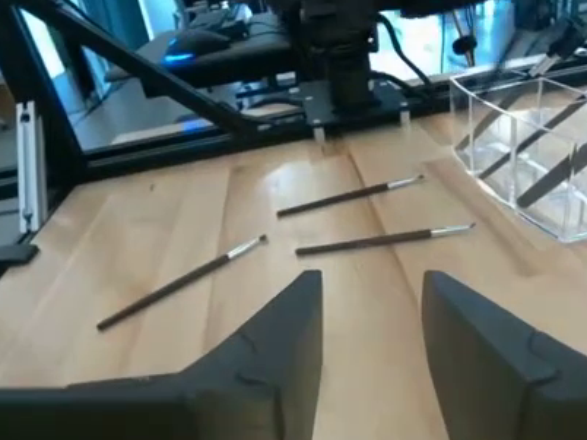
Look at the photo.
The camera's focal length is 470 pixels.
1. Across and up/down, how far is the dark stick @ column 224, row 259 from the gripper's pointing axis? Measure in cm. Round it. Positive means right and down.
(-10, 11)
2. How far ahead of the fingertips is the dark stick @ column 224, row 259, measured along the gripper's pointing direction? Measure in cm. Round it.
24
